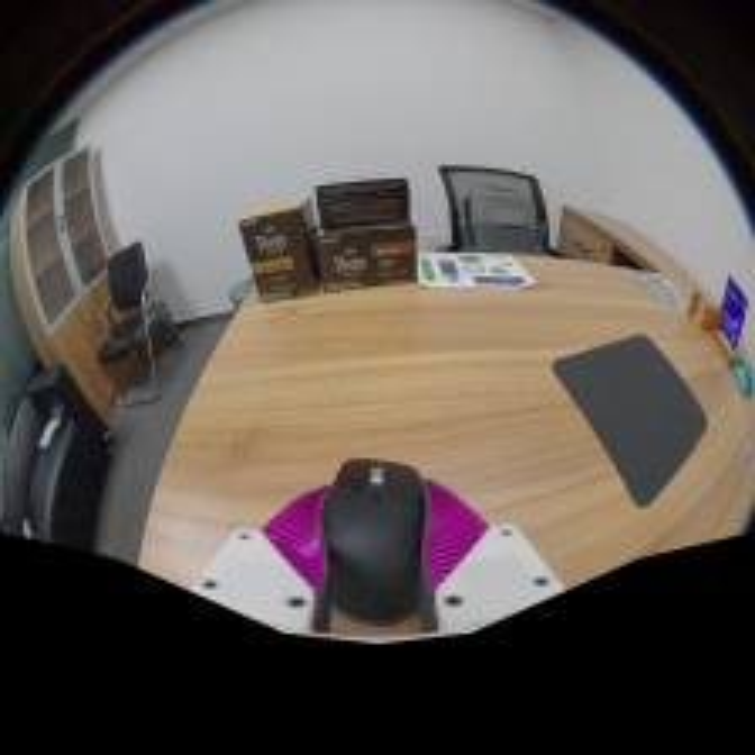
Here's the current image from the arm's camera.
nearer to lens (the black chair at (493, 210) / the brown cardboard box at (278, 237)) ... The brown cardboard box.
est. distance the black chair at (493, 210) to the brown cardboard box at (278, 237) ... 29.3 inches.
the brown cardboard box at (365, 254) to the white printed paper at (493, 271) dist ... 9.0 inches.
